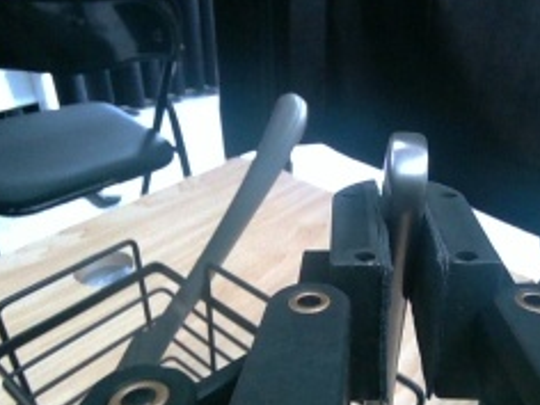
(1) farther from camera: the spot at pixel 74,99 or the spot at pixel 438,67?
Solution: The spot at pixel 74,99
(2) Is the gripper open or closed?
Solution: It is closed on something.
(3) Which is farther away in this picture, the spot at pixel 234,92 or the silver utensil at 406,168?
Solution: The spot at pixel 234,92
(4) Say the depth of the spot at pixel 5,94. Use metres.
Solution: 1.79 m
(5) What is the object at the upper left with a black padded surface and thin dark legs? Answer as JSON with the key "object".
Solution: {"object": "chair"}
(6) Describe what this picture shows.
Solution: A black gripper holds a silver utensil handle upright above a light wooden table, with another utensil resting in a black wire basket and a black chair in the background.
(7) Roughly how much farther back than the spot at pixel 536,177 is the spot at pixel 310,1 (metres)?
Solution: 0.32 m
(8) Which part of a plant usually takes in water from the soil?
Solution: The roots
